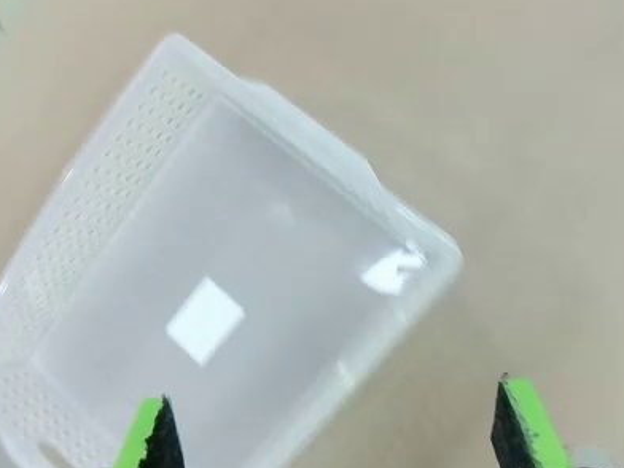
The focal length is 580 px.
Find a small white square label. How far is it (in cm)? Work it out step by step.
Location: (207, 319)
Edges: (183, 304), (225, 339)
Size in pixels = sqrt((225 - 183)^2 + (339 - 304)^2) = 55 px
Real size ≈ 3.8 cm
Distance = focal length * real size / size in pixels = 580 * 3.8 / 55 = 40.1 cm
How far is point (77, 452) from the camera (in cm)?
38.6
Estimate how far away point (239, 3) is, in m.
0.387
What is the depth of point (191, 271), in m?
0.389
